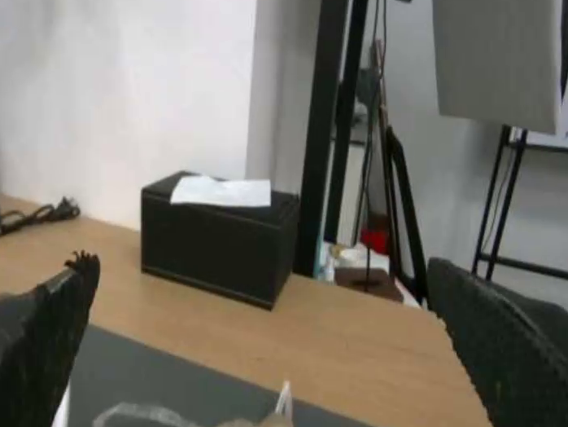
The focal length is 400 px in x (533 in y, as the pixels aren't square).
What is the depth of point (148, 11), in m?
0.621
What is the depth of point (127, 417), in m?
0.347
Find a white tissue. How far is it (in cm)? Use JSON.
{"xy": [192, 189], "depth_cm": 53.5}
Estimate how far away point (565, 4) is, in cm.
123.2
